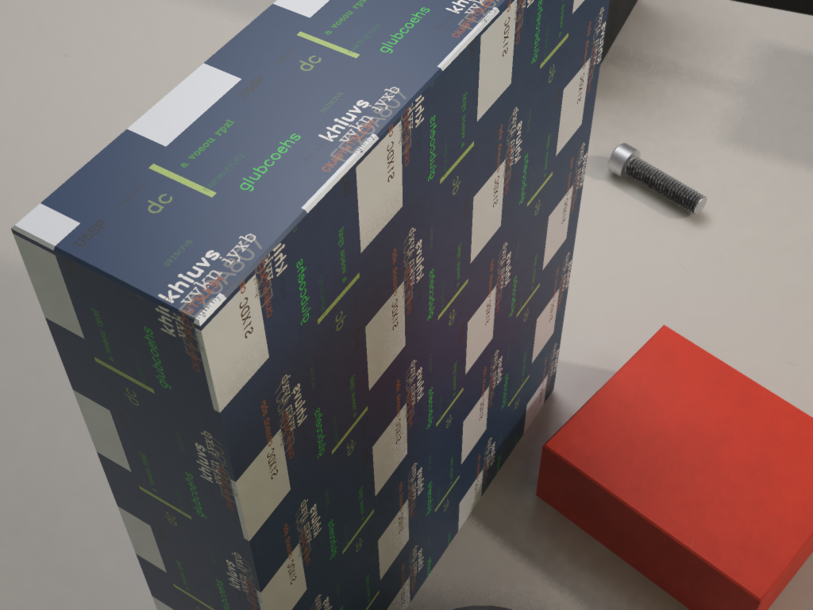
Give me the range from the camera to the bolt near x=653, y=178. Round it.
67 cm

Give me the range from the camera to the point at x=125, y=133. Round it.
30 cm

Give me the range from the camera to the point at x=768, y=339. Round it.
61 cm

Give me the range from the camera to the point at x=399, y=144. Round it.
31 cm

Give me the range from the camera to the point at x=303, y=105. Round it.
30 cm

